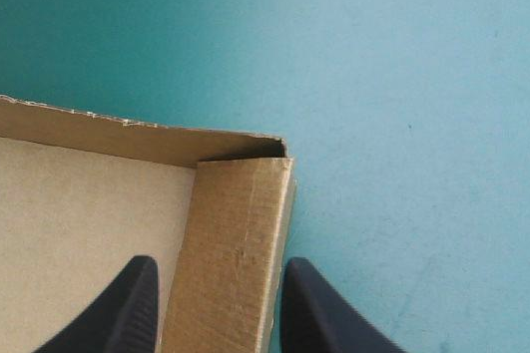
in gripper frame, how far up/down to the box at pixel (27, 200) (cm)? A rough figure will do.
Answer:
down 7 centimeters
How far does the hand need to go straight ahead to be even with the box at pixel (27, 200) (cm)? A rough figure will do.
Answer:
20 centimeters
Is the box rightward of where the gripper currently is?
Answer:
nope
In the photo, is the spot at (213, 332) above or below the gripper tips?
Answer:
below
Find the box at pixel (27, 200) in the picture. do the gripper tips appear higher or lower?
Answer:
lower
